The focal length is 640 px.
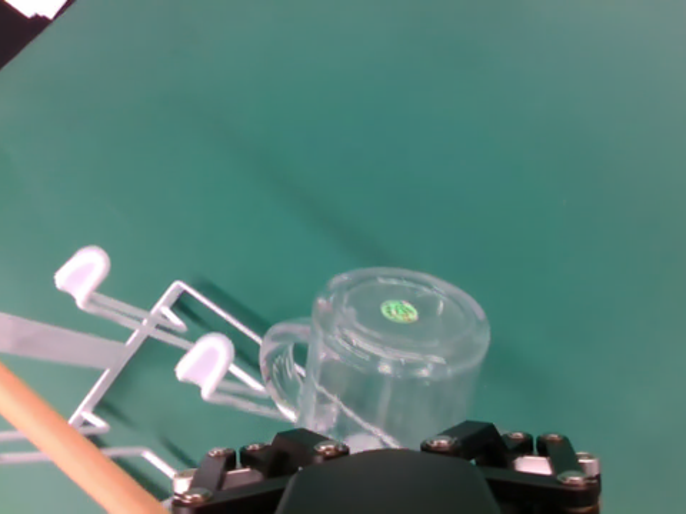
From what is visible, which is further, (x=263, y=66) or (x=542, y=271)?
(x=263, y=66)

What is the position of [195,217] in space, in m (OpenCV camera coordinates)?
(-0.109, -0.029, 0.487)

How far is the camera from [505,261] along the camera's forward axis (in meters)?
0.43

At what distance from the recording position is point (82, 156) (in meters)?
0.52

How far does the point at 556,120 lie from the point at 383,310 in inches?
10.51

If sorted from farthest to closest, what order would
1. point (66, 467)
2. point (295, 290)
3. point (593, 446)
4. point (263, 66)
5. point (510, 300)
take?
point (263, 66), point (295, 290), point (510, 300), point (593, 446), point (66, 467)

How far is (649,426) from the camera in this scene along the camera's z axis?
392mm

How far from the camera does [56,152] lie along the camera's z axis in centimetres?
52.2

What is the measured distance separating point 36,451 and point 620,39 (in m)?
0.51

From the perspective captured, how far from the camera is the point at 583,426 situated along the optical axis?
399 millimetres

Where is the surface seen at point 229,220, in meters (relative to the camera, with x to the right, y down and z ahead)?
(-0.083, -0.027, 0.481)

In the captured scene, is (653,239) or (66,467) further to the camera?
(653,239)

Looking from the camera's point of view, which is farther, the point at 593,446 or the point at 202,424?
the point at 202,424

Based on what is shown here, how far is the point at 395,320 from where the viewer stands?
0.821ft

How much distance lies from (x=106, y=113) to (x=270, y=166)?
0.14 meters

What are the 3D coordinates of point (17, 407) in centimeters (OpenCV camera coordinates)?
(-12.9, 6.0, 26.7)

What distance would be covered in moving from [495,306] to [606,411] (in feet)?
0.32

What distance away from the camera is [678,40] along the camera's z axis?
1.478 ft

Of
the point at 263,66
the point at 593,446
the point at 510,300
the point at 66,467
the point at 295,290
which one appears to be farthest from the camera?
the point at 263,66

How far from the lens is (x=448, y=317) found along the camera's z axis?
0.25 meters

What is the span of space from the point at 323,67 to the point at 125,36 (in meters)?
0.17

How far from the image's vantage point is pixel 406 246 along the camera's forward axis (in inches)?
17.72

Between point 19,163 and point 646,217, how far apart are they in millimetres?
469
